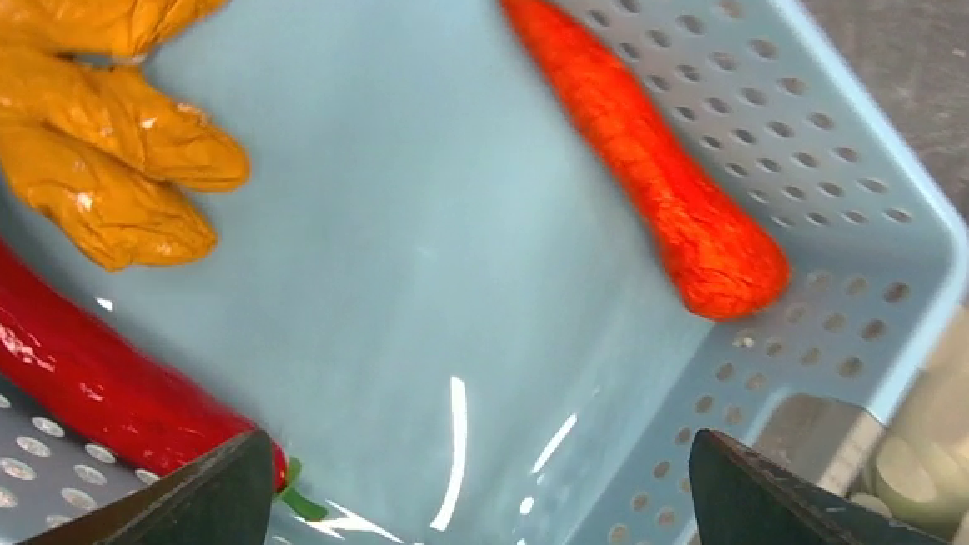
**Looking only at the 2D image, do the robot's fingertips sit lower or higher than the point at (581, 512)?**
Higher.

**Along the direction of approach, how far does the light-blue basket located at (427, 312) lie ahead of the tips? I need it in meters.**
0.090 meters.

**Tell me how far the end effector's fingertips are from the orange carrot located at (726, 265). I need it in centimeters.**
14.4 centimeters.

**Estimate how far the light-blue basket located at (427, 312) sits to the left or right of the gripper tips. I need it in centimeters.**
Left 1.9 centimeters.

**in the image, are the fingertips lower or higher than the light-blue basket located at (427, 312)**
Lower.

